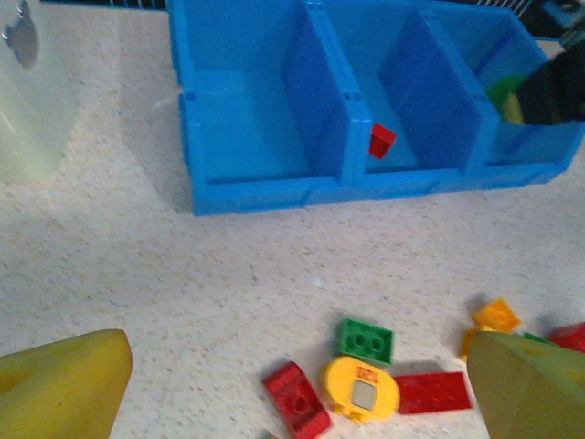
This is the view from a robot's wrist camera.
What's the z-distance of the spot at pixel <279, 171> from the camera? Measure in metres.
About 0.408 metres
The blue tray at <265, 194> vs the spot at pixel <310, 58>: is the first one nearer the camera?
Yes
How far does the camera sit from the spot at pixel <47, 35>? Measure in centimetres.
About 30.5 centimetres
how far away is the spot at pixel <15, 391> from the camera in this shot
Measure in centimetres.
About 6.2 centimetres
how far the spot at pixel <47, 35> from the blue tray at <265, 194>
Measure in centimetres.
About 23.3 centimetres
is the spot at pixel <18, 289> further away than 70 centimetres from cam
No
